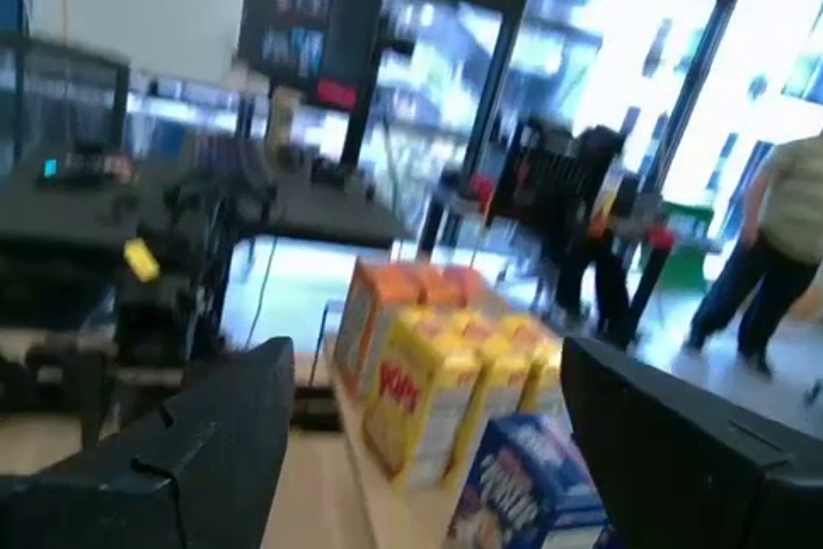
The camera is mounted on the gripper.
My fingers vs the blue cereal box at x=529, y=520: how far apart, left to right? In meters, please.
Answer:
0.069 meters right
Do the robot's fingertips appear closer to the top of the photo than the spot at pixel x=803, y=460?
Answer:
yes
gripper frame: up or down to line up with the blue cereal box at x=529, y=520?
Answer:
down
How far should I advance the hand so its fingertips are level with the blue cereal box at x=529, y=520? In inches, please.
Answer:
5.4 inches
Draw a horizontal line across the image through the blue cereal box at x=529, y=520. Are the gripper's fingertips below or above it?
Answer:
above
